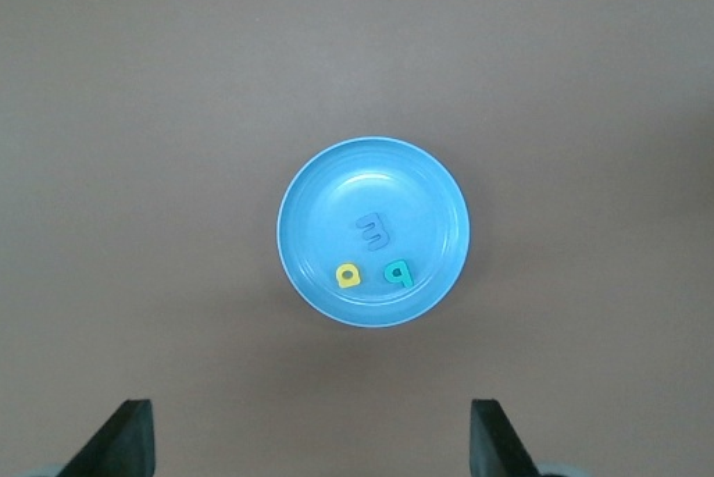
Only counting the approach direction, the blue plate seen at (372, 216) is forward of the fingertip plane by 40.9 cm.
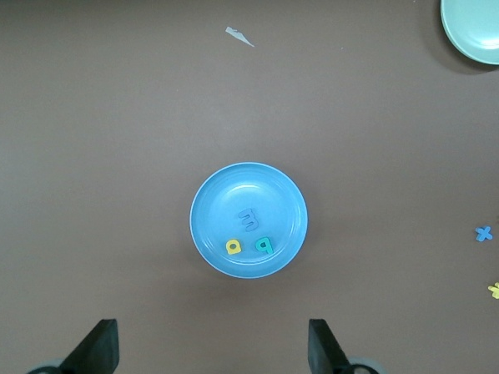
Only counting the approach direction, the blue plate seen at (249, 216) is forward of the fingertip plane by 39.9 cm.
